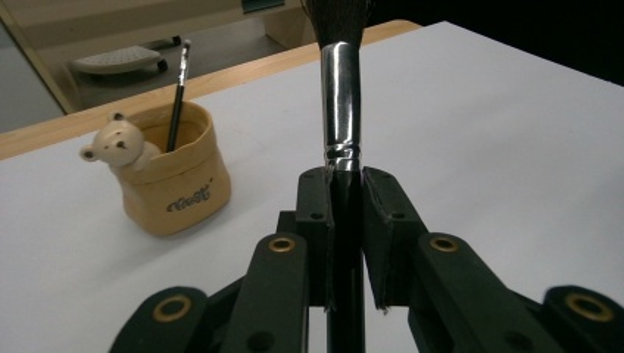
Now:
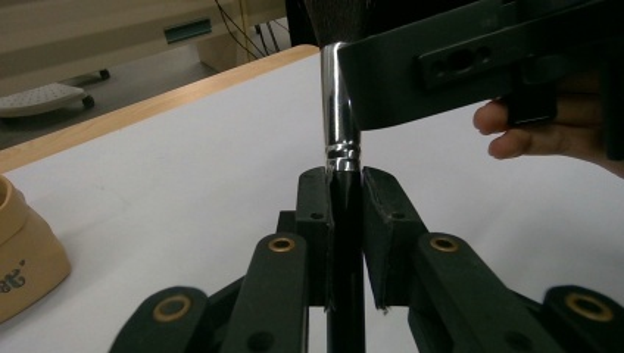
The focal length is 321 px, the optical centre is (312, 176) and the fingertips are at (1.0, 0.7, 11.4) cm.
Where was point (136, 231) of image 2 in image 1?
[277, 171]
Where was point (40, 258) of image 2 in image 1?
[219, 179]
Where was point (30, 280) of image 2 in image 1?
[212, 195]
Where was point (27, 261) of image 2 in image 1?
[213, 179]
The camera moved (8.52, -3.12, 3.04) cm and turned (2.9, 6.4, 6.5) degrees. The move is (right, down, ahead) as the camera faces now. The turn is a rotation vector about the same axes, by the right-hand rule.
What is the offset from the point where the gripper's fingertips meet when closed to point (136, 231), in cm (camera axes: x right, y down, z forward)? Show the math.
In image 1: (277, 171)
Lens distortion: small
Corrected for the turn = (277, 171) rotated by (-2.9, -6.4, -6.5) degrees = (241, 193)
Parallax in x = 241 - 136 = 105 px
Pixels from centre = 241 - 312 = -71 px
Depth = (focal length · move right - pixels from centre · move ahead) / parallax = (321 · 8.52 - (-71) · 3.04) / 105 = (2734.92 - (-215.84)) / 105 = 2950.76 / 105 = 28.1 cm
Right of the camera ≈ -15.6 cm
Down from the camera ≈ 4.9 cm
From the fingertips = (right, down, depth) - fingertips = (-15.6, 4.9, 28.1) - (1.0, 0.7, 11.4) = (-16.6, 4.2, 16.7) cm
If I closed now, would that point be between the fingertips? no
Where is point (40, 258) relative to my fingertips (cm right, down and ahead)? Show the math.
In image 1: (219, 179)
Lens distortion: small
Corrected for the turn = (219, 179) rotated by (-2.9, -6.4, -6.5) degrees = (180, 209)
Parallax in x = 180 - 40 = 140 px
Pixels from centre = 180 - 312 = -132 px
Depth = (focal length · move right - pixels from centre · move ahead) / parallax = (321 · 8.52 - (-132) · 3.04) / 140 = (2734.92 - (-401.28)) / 140 = 3136.2 / 140 = 22.4 cm
Right of the camera ≈ -19.2 cm
Down from the camera ≈ 5.8 cm
From the fingertips = (right, down, depth) - fingertips = (-19.2, 5.8, 22.4) - (1.0, 0.7, 11.4) = (-20.2, 5.1, 11.0) cm
If I closed now, would that point be between the fingertips? no
